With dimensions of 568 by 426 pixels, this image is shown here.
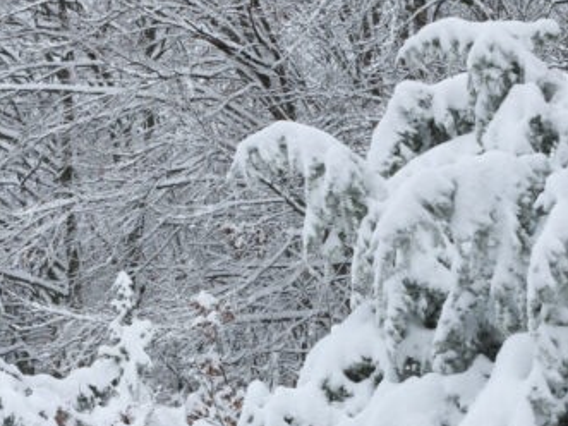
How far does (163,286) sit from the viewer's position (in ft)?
33.2

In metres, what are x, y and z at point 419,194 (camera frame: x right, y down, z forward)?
(0.40, -0.05, 2.74)

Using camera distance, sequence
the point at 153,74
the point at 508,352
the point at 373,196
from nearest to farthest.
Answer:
the point at 508,352 → the point at 373,196 → the point at 153,74

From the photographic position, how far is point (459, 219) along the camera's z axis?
2.73 metres

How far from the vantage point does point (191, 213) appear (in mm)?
9195

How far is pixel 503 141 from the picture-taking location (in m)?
2.91

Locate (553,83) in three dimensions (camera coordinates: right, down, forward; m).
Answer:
(0.89, -0.42, 3.10)

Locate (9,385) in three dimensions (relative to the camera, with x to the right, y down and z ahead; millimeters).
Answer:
(-1777, 1120, 6010)

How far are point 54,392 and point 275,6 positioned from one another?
4.21m

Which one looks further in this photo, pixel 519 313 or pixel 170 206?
pixel 170 206

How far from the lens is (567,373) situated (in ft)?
8.80

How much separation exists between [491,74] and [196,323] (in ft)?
17.3

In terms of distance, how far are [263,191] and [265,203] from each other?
0.42 ft

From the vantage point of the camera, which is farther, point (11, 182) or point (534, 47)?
point (11, 182)

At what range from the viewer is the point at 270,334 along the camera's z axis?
10.2 m

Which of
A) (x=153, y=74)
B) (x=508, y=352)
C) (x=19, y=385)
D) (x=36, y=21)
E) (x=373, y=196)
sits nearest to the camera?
(x=508, y=352)

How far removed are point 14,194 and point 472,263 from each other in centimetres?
1009

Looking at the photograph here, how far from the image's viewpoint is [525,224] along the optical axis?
280 cm

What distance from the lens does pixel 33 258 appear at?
1014 cm

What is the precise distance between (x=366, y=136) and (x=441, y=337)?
5553 millimetres

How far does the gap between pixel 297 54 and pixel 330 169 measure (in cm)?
603

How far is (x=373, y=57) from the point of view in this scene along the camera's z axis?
29.8 feet

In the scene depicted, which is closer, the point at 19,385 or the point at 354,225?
the point at 354,225
